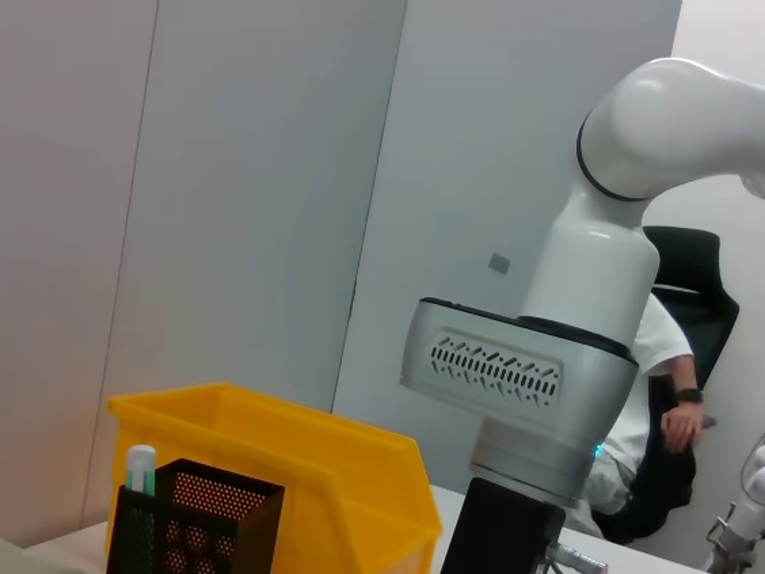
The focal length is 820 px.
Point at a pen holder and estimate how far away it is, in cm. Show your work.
Position in the image: (190, 557)
Endpoints: (109, 549), (269, 573)
Span in the image = √((269 − 109)² + (573 − 549)²) = 162 px
Real span ≈ 9.4 cm
Depth = focal length × real span ÷ span in the image = 820 × 9.4 ÷ 162 = 47.6 cm
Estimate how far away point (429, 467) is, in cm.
110.8
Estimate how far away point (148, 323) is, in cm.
68.0
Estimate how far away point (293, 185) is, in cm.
85.2
